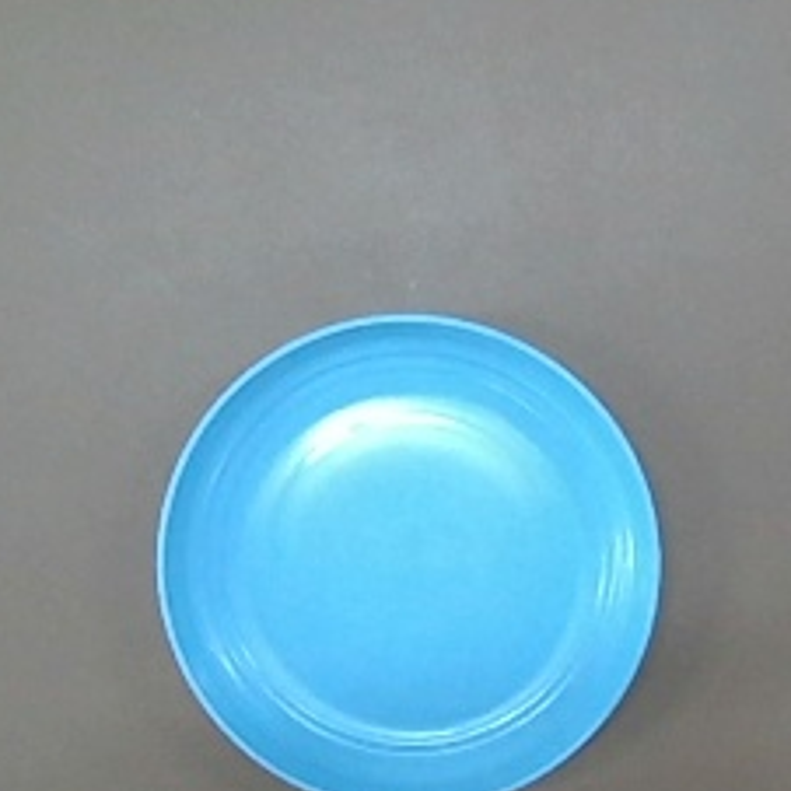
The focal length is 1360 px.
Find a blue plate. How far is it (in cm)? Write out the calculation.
Location: (411, 561)
Endpoints: (159, 565), (659, 565)
Apparent size = 659 - 159 = 500 px
Real size: about 19.7 cm
Distance from the camera = focal length * real size / apparent size = 1360 * 19.7 / 500 = 53.6 cm
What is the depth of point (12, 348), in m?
0.551
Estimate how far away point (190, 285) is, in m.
0.548
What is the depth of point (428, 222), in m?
0.545
